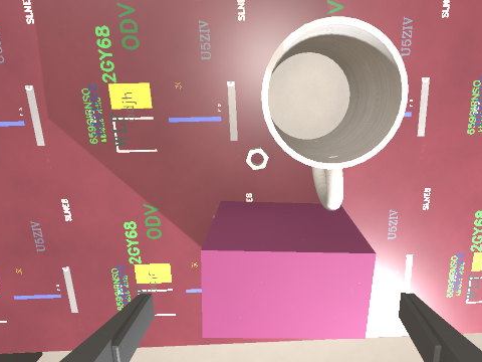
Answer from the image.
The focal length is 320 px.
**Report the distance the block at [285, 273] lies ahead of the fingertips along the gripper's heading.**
5.1 cm

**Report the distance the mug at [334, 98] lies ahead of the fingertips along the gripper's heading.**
13.9 cm

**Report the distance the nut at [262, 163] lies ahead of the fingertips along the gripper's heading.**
13.3 cm

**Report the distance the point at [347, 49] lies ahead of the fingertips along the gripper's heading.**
8.9 cm

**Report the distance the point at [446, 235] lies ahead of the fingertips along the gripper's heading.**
14.8 cm

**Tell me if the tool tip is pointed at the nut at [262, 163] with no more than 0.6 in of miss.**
No

